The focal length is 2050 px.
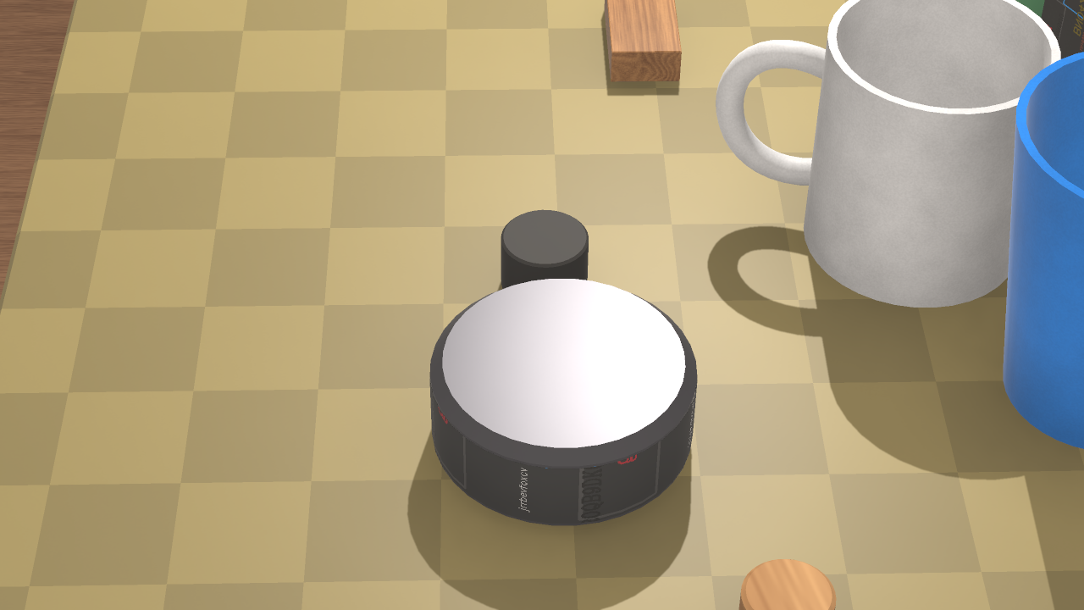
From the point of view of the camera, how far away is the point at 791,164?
29.12 inches

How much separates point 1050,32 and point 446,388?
0.242 metres

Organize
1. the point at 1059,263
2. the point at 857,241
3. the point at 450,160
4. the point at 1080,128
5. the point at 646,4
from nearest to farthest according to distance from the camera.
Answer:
the point at 1059,263 < the point at 1080,128 < the point at 857,241 < the point at 450,160 < the point at 646,4

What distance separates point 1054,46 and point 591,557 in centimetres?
23.5

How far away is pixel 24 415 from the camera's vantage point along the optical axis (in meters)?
0.678

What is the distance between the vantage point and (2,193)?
2116 mm

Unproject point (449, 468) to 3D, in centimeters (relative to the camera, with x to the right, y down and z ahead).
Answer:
(-2.9, 5.2, 65.1)

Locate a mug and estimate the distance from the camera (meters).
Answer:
(898, 160), 0.680 meters

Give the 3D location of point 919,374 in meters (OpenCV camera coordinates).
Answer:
(0.128, 0.023, 0.696)

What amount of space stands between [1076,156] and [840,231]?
8.8 centimetres

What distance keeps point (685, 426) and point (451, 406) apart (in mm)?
74

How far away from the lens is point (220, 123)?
794mm

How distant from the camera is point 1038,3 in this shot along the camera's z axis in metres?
0.793

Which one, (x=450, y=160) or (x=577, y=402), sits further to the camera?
(x=450, y=160)

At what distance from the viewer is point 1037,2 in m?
0.793

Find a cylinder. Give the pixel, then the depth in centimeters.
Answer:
[544, 248], 70.9 centimeters

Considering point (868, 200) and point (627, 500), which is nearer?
point (627, 500)

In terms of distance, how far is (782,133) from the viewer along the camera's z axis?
0.793 m

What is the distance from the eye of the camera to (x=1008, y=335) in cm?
67.4
